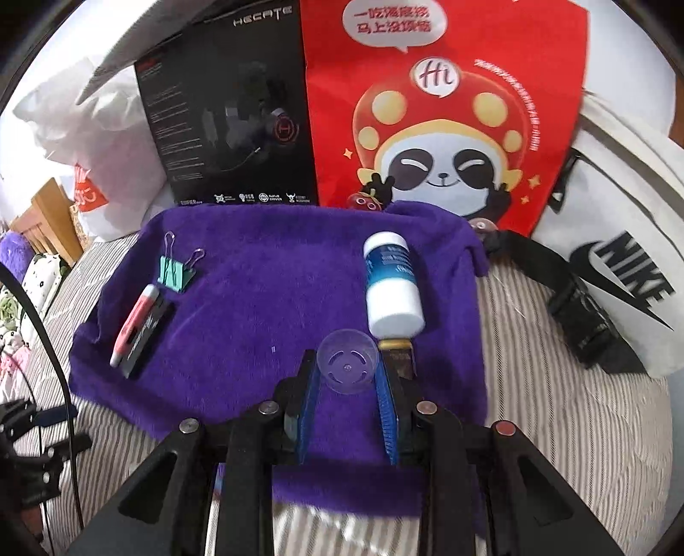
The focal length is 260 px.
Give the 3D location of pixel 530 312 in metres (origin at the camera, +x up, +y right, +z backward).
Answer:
(-0.019, 0.163, -0.194)

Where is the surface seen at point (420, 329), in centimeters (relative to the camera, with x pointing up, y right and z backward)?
(-2.6, 4.8, -16.7)

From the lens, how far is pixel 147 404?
5.56 inches

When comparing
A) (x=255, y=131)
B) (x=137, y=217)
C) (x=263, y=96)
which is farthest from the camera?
(x=137, y=217)

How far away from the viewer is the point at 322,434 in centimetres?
14.2

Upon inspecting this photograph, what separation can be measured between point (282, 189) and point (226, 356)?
18.2 centimetres

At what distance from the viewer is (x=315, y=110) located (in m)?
0.18

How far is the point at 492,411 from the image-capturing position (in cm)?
14.7

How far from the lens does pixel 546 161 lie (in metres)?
0.16

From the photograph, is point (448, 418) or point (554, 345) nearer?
point (448, 418)

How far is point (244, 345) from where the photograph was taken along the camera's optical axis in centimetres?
18.1

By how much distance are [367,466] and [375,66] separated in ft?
0.88

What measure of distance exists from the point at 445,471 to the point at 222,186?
0.33 meters

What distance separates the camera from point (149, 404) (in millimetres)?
144

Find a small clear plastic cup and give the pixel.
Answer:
(347,360)

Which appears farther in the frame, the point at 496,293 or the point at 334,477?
the point at 496,293

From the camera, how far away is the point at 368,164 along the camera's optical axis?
0.21m

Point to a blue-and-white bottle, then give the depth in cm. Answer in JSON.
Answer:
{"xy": [391, 285], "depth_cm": 16.7}

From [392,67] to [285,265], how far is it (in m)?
0.19

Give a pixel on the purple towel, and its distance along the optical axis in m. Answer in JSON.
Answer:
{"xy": [265, 299], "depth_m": 0.206}
